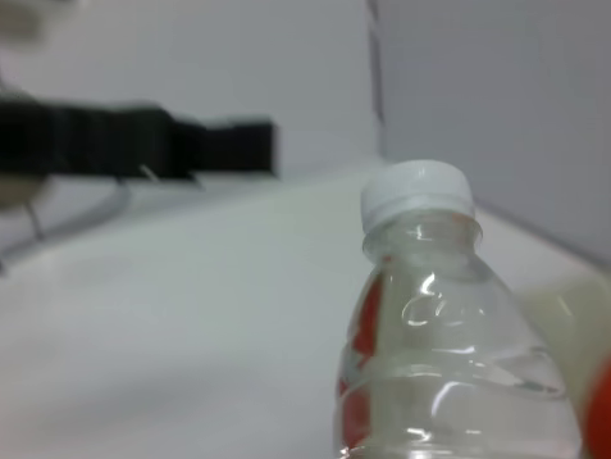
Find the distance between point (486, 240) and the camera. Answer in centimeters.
74.9 centimeters
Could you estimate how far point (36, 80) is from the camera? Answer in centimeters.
75.6 centimeters
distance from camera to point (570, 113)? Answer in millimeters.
644 millimeters
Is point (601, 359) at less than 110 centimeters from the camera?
Yes
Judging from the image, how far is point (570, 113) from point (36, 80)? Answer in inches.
19.5 inches
